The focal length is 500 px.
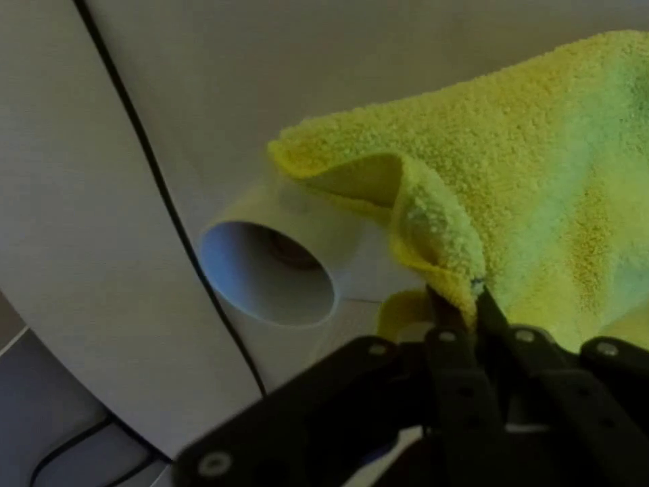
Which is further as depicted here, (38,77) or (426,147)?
(38,77)

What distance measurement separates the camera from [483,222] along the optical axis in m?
0.154

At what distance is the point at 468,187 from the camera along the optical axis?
0.154 metres

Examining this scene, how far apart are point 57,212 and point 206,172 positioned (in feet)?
0.679

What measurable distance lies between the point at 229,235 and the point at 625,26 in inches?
9.09

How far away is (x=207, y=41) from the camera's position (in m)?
0.315

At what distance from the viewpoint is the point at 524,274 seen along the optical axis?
0.530ft

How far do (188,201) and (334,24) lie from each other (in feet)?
0.691

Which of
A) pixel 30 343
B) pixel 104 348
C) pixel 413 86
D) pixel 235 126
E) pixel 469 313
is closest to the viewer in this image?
pixel 469 313

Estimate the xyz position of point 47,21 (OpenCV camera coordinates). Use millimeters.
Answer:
(-186, -150, 354)

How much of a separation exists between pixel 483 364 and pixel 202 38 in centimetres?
26.7

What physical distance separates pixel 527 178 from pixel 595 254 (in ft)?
0.154

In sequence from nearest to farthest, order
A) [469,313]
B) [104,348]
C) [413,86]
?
[469,313] < [413,86] < [104,348]

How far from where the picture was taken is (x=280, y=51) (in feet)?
0.981

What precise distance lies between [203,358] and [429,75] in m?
0.462

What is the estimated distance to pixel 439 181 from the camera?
14.9 centimetres

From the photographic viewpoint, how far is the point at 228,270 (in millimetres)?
300

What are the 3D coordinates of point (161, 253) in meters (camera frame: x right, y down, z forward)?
(-0.156, 0.010, 0.494)

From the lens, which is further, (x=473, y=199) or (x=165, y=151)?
(x=165, y=151)

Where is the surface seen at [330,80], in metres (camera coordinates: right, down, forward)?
(0.004, -0.098, 0.298)

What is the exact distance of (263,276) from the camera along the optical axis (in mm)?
312

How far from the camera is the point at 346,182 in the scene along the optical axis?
161 millimetres

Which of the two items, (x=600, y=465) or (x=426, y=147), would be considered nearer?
(x=600, y=465)
